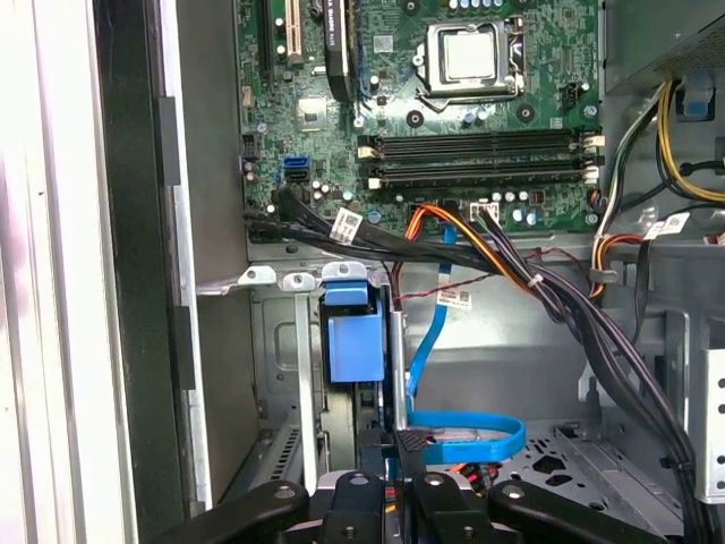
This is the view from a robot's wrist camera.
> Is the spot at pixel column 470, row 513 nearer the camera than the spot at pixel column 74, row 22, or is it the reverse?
The spot at pixel column 470, row 513 is nearer the lens.
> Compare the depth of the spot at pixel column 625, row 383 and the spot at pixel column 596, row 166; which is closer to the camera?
The spot at pixel column 625, row 383 is nearer.
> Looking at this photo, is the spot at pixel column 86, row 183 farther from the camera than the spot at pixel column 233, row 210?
yes
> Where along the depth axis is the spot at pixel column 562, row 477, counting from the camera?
The depth is 27.5 cm.
